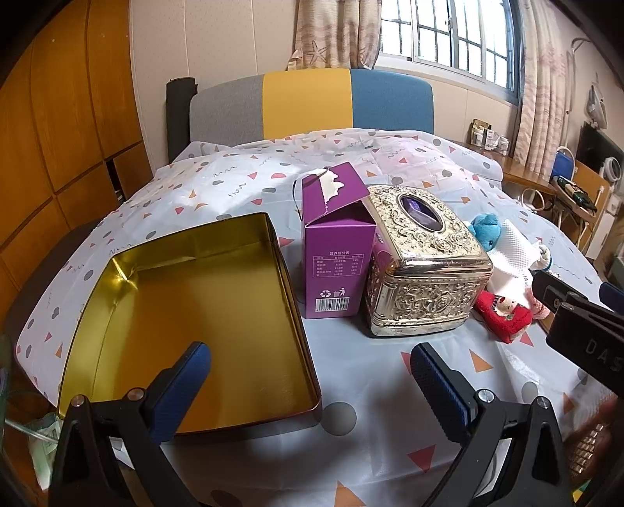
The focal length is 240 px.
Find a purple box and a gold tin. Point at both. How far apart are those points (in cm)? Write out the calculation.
Purple box: at (339, 227), depth ≈ 18.6 cm
Gold tin: at (428, 277), depth ≈ 18.3 cm
Difference in the image plane ≈ 8.5 cm
Depth difference = 18.6 - 18.3 = 0.3 cm
Straight-line distance = √(difference in the image plane² + depth difference²) = √(8.5² + 0.3²) = 8.5 cm
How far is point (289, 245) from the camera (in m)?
0.365
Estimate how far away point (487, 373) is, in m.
0.189
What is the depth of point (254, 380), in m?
0.205
